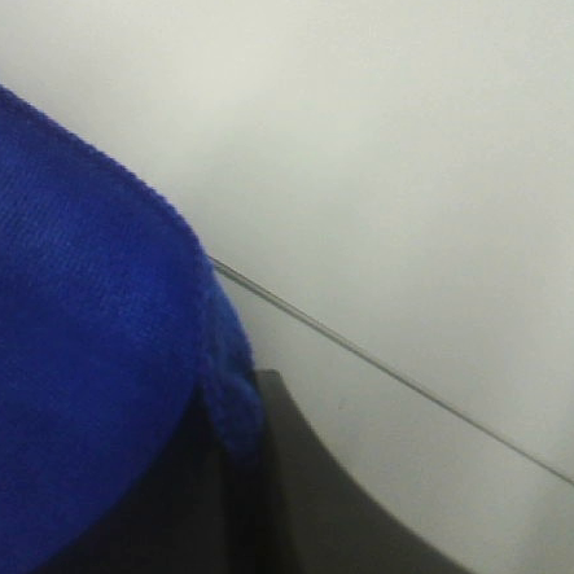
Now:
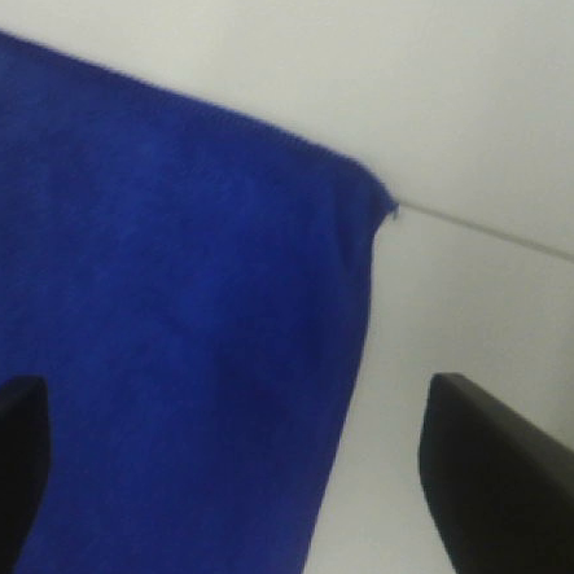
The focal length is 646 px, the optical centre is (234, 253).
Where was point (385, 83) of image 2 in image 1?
[378, 206]
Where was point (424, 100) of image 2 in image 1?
[414, 232]
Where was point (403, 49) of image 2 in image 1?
[401, 176]
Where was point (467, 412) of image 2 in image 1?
on the gripper
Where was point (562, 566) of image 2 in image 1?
on the gripper
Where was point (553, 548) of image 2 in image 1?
on the gripper
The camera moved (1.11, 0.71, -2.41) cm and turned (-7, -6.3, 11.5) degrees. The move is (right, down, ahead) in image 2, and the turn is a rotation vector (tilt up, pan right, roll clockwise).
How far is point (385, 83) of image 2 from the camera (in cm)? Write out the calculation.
In image 1: (378, 206)
Lens distortion: small
Corrected for the turn = (378, 206) rotated by (7, 6.3, -11.5) degrees = (437, 86)
Shift in x = 437 - 385 = 52 px
Pixels from centre = 437 - 234 = 203 px
Depth = (focal length * move right - pixels from centre * move ahead) / shift = (646 * 1.11 - 203 * (-2.41)) / 52 = (717.06 - (-489.23)) / 52 = 1206.29 / 52 = 23.2 cm
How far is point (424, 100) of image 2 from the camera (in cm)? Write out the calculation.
In image 1: (414, 232)
Lens distortion: small
Corrected for the turn = (414, 232) rotated by (7, 6.3, -11.5) degrees = (480, 105)
Shift in x = 480 - 424 = 56 px
Pixels from centre = 480 - 234 = 246 px
Depth = (focal length * move right - pixels from centre * move ahead) / shift = (646 * 1.11 - 246 * (-2.41)) / 56 = (717.06 - (-592.86)) / 56 = 1309.92 / 56 = 23.4 cm
